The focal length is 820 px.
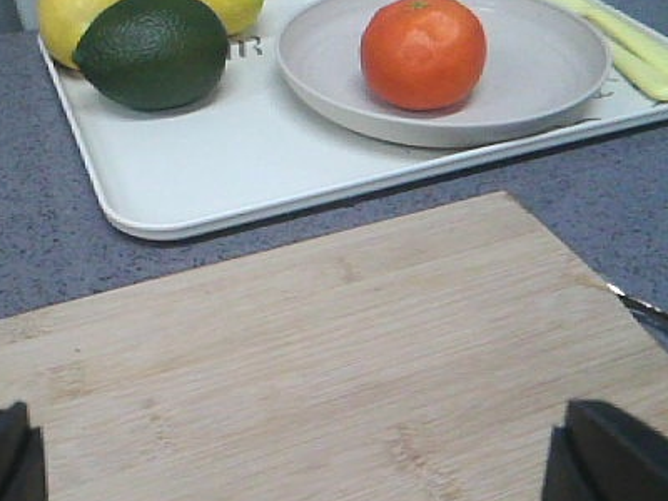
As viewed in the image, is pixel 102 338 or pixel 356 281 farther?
pixel 356 281

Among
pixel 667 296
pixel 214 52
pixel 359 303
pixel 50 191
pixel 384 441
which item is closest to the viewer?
pixel 384 441

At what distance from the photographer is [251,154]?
1.443ft

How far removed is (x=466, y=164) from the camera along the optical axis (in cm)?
43.0

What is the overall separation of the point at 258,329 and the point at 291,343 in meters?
0.01

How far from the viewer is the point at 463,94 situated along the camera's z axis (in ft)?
1.54

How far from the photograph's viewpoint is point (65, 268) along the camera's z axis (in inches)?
14.47

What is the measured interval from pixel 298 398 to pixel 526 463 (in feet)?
0.27

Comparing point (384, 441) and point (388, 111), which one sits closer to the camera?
point (384, 441)

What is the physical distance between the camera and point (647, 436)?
0.317ft

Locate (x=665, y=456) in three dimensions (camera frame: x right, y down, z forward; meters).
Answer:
(0.036, 0.022, 0.092)

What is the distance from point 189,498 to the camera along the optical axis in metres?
0.26

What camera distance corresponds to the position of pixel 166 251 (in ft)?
1.24

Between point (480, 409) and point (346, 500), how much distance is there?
0.06 m

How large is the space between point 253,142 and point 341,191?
73mm

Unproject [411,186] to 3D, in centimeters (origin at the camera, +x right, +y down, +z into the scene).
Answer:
(4.0, -3.3, 42.8)

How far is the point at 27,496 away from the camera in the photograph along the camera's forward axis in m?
0.10

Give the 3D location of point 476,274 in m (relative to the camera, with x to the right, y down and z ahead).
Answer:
(0.060, 0.010, 0.351)

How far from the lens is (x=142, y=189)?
0.41 metres

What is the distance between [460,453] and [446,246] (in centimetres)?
11.1

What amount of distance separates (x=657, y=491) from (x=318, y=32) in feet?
1.58

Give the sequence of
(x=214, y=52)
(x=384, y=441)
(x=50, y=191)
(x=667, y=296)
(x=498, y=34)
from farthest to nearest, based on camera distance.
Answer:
(x=498, y=34) → (x=214, y=52) → (x=50, y=191) → (x=667, y=296) → (x=384, y=441)

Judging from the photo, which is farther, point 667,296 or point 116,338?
point 667,296
